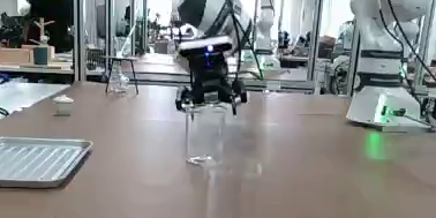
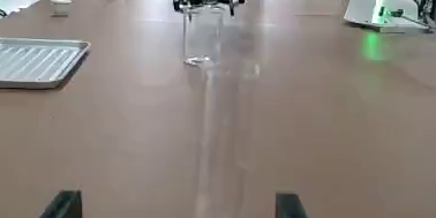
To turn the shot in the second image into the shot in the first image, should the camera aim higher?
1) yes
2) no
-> 1
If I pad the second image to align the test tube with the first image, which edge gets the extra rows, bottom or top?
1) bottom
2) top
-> 2
